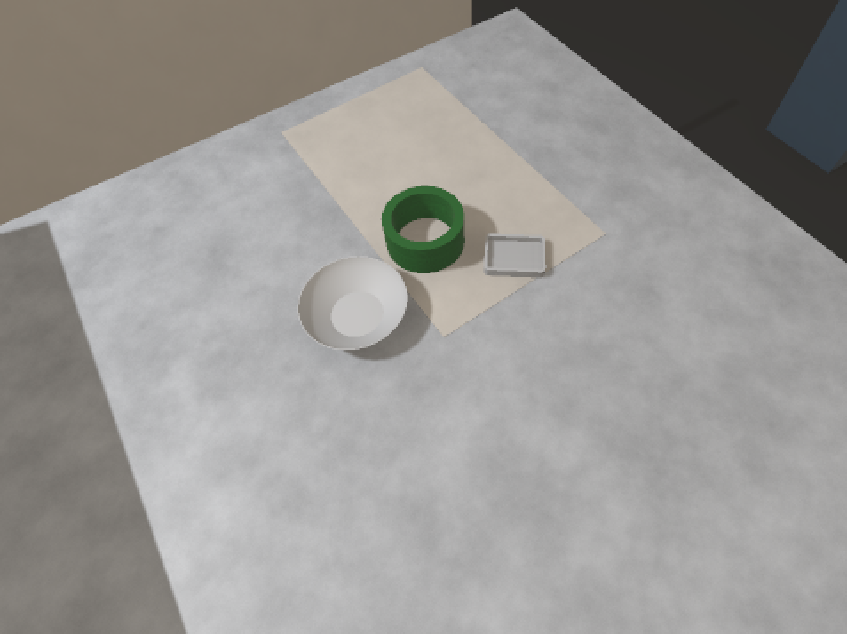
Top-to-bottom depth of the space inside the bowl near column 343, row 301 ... 1.1 inches
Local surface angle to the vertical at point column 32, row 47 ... 0 degrees
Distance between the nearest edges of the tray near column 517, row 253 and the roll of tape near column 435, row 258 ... 1.0 inches
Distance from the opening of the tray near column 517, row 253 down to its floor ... 0.3 inches
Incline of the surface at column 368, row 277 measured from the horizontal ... 39 degrees
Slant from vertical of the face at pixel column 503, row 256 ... 90 degrees
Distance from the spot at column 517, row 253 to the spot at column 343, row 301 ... 8.7 inches
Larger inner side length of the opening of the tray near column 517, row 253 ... 2.6 inches
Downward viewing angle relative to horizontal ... 60 degrees
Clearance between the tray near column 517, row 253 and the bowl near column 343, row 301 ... 4.0 inches
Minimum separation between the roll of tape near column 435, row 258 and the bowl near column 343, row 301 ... 0.8 inches
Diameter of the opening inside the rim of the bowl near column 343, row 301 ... 4.8 inches
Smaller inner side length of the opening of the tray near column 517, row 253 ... 1.9 inches
